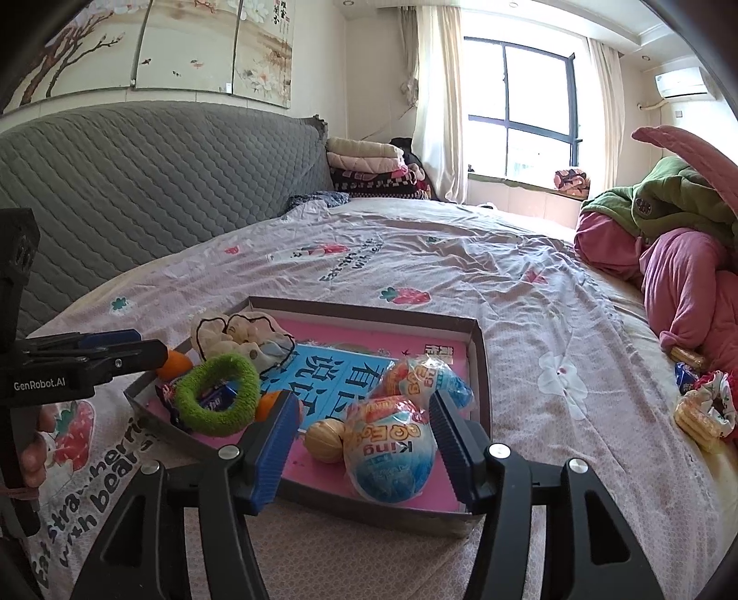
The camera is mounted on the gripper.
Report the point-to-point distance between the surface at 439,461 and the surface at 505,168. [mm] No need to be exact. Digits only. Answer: 3510
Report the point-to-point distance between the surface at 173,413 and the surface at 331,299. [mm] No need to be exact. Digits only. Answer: 285
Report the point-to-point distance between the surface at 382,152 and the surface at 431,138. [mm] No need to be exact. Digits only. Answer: 855
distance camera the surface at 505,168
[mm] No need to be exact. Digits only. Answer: 2663
